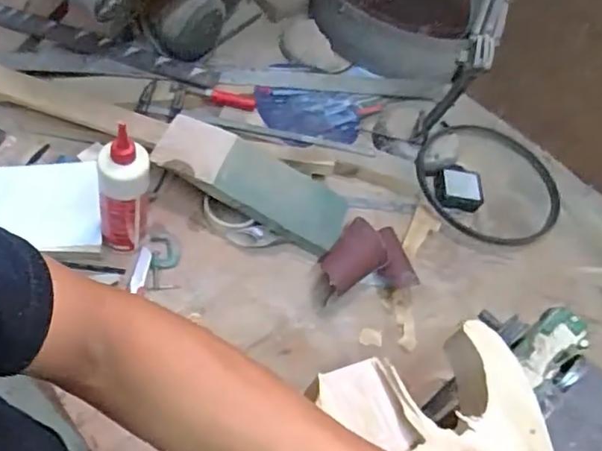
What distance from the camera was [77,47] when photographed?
941 millimetres

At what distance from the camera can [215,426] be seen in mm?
352

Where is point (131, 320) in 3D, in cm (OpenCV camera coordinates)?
(-10.6, 5.9, 34.9)

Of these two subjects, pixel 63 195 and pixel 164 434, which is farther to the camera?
pixel 63 195

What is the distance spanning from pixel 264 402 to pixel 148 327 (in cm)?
8.5

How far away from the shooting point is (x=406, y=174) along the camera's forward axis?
988mm

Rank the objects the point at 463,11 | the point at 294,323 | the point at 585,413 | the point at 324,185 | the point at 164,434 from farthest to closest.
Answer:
the point at 463,11 > the point at 324,185 > the point at 294,323 > the point at 585,413 > the point at 164,434

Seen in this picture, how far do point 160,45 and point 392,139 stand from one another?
1.435ft

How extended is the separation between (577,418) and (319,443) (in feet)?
0.890

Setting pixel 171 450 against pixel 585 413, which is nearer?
pixel 171 450

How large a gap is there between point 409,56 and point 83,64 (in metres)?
0.590

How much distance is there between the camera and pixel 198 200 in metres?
0.877

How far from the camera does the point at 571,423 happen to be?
1.733 ft

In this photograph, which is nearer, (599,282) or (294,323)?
(294,323)

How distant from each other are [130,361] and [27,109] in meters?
0.639

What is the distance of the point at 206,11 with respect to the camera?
0.973 metres

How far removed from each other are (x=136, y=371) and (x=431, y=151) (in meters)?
0.764

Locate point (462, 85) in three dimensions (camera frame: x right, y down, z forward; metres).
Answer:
(0.225, -0.204, 0.868)

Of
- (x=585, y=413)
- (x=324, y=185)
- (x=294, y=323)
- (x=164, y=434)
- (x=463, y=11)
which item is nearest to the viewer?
(x=164, y=434)

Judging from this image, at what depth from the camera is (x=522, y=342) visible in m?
0.577

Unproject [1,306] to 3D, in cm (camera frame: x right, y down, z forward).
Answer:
(-15.8, 4.4, 28.4)

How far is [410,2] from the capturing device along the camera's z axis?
1.118 metres

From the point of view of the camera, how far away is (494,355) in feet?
1.623
